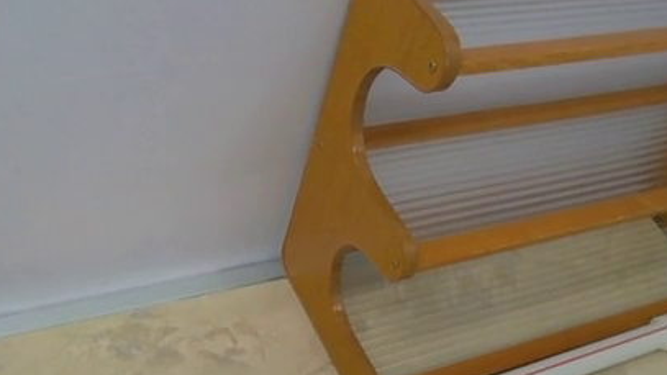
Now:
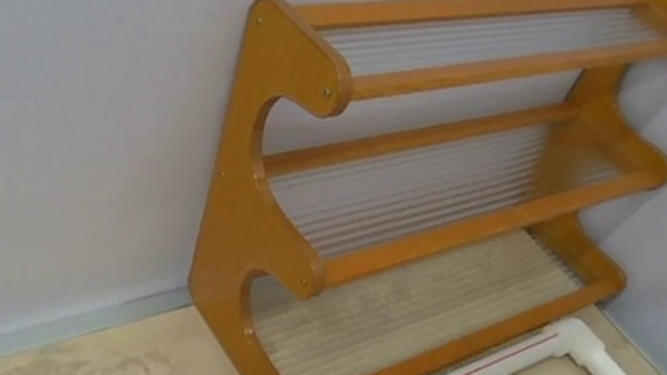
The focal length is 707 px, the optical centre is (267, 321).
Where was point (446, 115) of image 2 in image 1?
[571, 89]
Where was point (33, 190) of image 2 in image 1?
[130, 156]
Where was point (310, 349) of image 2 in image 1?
[400, 330]
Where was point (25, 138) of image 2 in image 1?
[123, 104]
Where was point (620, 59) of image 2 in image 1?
out of view
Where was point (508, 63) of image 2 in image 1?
[645, 35]
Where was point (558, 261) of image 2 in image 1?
out of view
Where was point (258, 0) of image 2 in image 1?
out of view
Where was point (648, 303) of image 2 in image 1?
out of view
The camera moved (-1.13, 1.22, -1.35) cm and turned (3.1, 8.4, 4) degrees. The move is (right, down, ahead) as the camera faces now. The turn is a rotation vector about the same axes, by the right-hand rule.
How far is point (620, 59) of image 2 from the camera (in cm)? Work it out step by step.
Same point in image 1: out of view, so can't triangulate
Depth ≈ 59.5 cm
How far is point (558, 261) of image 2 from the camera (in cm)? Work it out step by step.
Same point in image 1: out of view, so can't triangulate
Depth ≈ 84.5 cm
